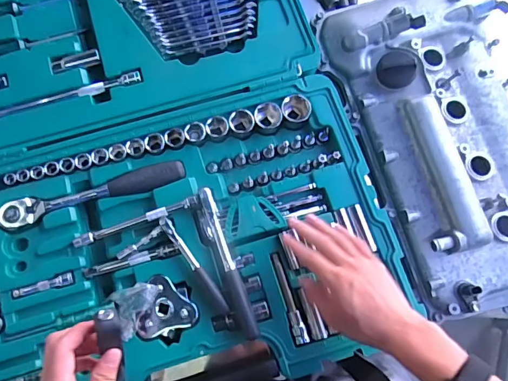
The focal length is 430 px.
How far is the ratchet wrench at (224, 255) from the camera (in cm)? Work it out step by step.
Edges: (198, 190), (252, 340)
Physical size parallel to the image plane ≈ 20.1 cm
Apparent size = √((252 - 198)² + (340 - 190)²) = 159 px
Depth = focal length · physical size / apparent size = 430 · 20.1 / 159 = 54.4 cm
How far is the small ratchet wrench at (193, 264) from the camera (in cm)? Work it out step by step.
Edges: (162, 217), (227, 315)
Physical size parallel to the image plane ≈ 14.8 cm
Apparent size = √((227 - 162)² + (315 - 217)²) = 118 px
Depth = focal length · physical size / apparent size = 430 · 14.8 / 118 = 53.9 cm
